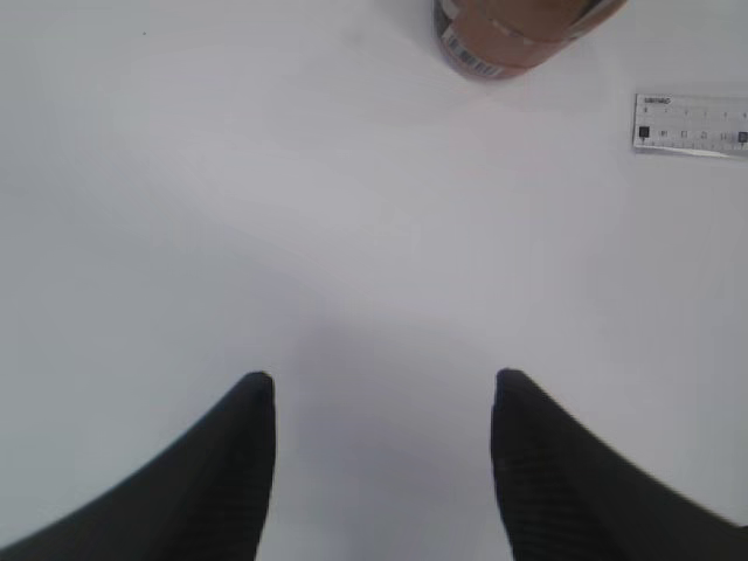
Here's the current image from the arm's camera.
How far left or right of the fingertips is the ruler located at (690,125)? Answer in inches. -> Should be 5.8 in right.
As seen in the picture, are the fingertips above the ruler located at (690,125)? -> No.
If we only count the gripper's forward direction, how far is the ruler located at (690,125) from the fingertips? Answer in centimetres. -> 18.2 cm from the fingertips.
